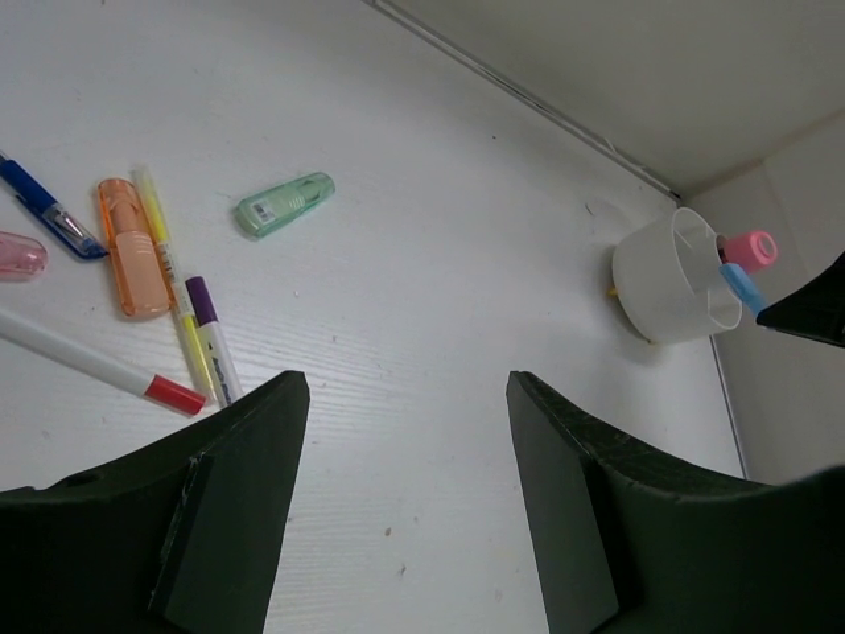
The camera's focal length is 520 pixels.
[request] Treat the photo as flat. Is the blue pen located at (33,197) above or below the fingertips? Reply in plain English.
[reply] In the photo, the blue pen located at (33,197) is above the fingertips.
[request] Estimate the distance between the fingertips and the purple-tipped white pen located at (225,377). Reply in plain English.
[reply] Estimated at 0.193 m.
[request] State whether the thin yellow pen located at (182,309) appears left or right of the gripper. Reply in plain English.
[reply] Left, no doubt.
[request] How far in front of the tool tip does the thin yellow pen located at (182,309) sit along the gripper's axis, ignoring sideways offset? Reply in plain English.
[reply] The thin yellow pen located at (182,309) is 0.115 m ahead.
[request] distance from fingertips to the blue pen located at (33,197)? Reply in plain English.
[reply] roughly 0.251 m
